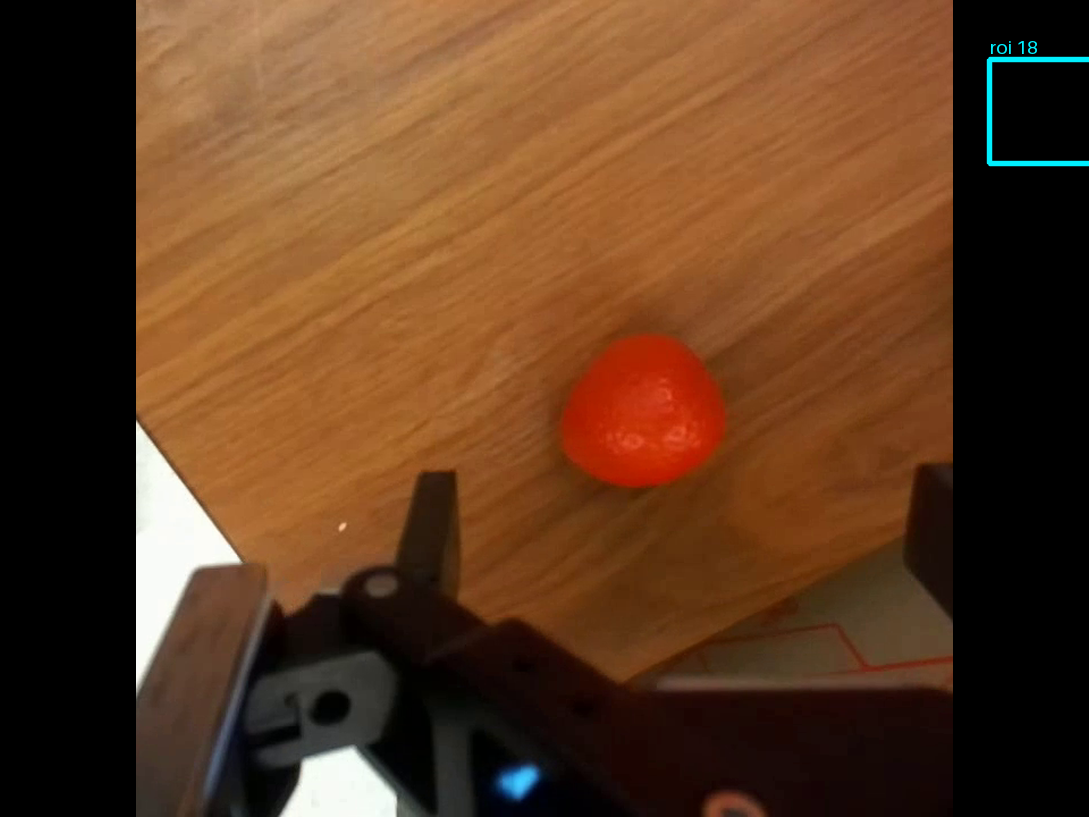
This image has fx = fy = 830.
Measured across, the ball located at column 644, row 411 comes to 4.2 centimeters.
